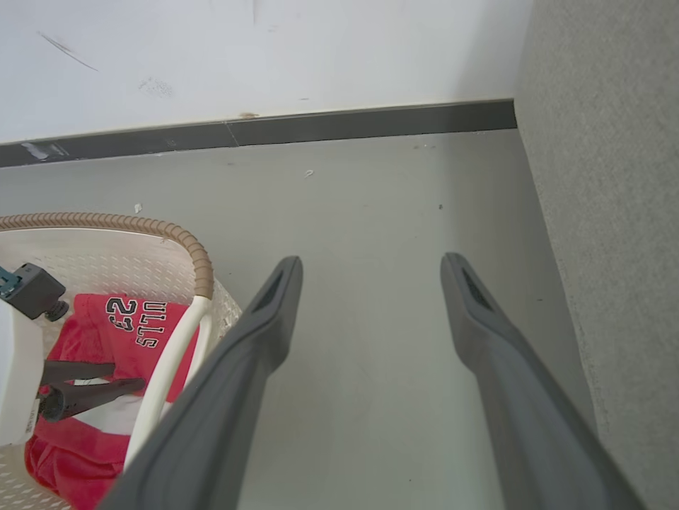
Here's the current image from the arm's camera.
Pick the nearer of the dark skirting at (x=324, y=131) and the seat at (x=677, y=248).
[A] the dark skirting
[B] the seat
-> B
